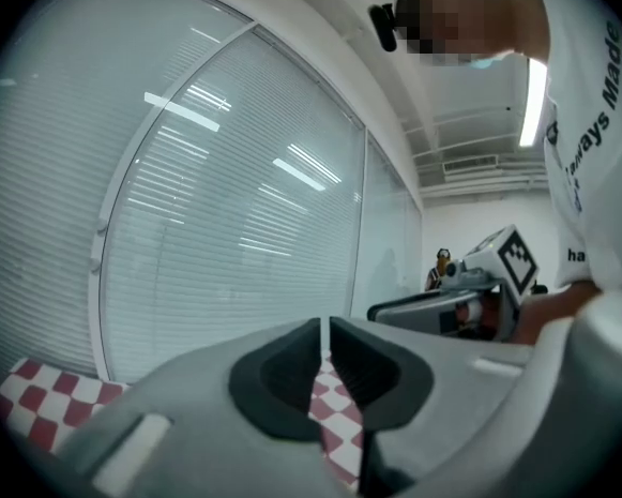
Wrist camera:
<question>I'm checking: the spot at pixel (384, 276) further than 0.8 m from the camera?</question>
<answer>Yes.</answer>
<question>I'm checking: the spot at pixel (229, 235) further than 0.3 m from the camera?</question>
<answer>Yes.</answer>
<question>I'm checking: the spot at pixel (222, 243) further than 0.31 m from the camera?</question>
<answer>Yes.</answer>
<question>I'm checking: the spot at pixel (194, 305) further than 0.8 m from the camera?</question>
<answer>No.</answer>
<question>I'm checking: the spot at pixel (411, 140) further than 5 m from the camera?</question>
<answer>No.</answer>
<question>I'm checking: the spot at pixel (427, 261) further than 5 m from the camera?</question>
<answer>No.</answer>
